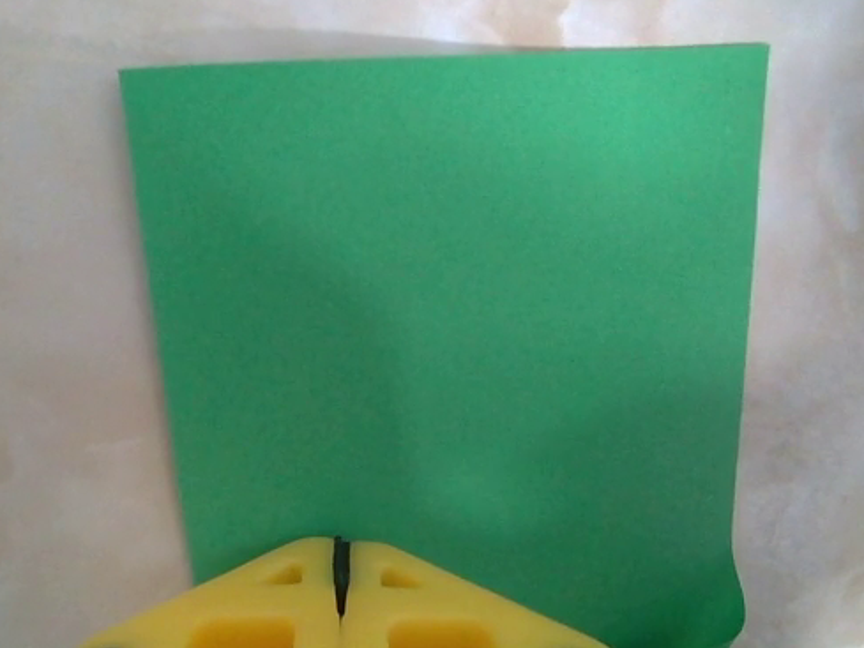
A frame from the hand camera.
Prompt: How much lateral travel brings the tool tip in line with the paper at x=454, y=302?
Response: Right by 1.5 cm

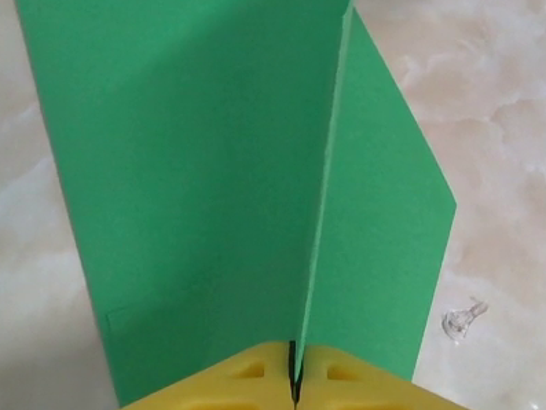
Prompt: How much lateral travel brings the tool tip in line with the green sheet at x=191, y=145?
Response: Left by 2.6 cm

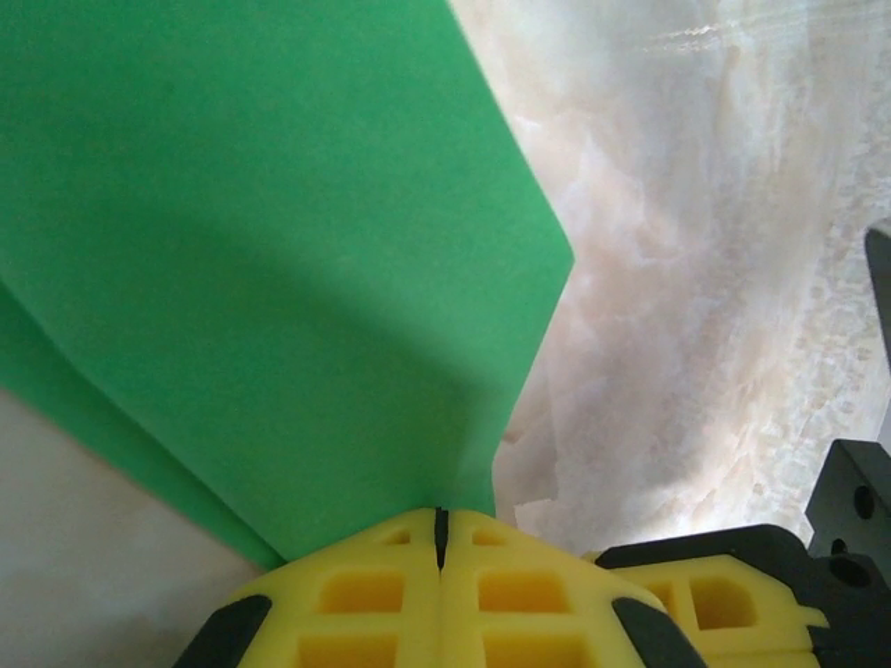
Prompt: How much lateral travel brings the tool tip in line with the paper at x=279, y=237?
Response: Left by 1.9 cm

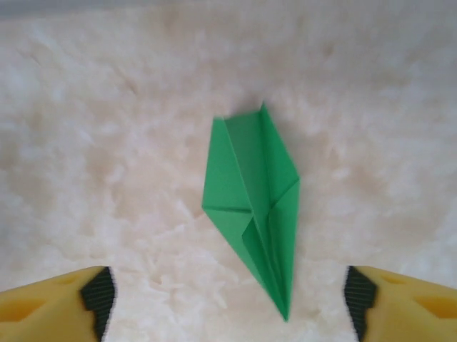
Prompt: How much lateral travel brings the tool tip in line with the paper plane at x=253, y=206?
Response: Right by 2.2 cm

